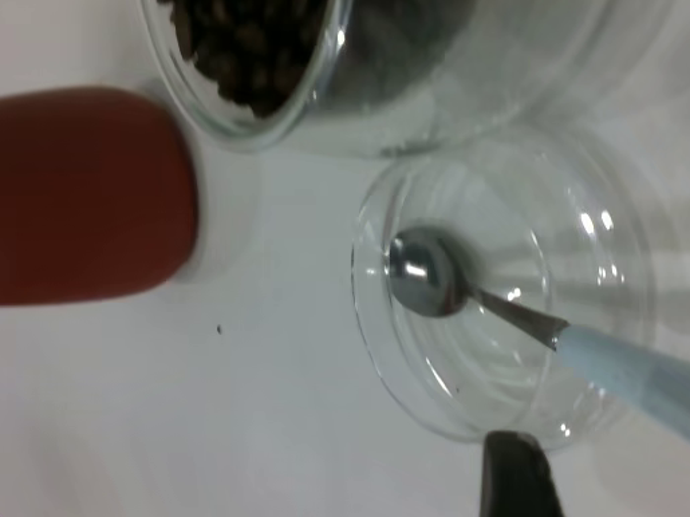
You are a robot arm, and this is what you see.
* **camera-to-point (138, 334) distance:** 44.7 cm
* **point (468, 139) camera range:** 22.2 cm
* **closer to viewer point (377, 344) vs point (197, 102):** Point (197, 102)
* **viewer distance to point (153, 97):** 38.0 cm
* **3D distance between point (138, 334) and point (468, 139):** 27.8 cm
